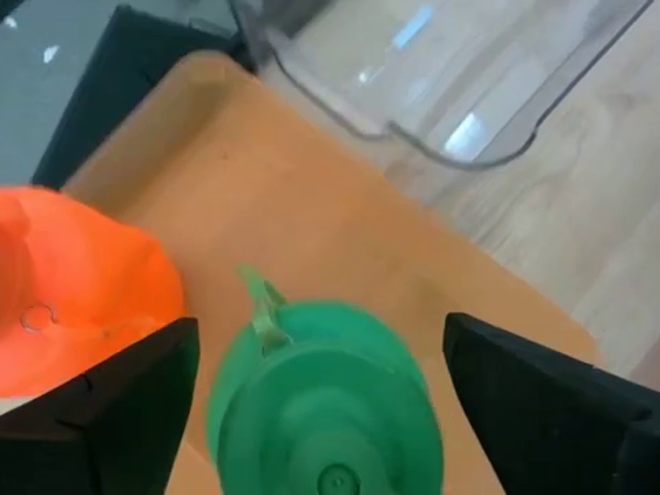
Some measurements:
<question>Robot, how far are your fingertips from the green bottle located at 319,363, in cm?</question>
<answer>1.6 cm.</answer>
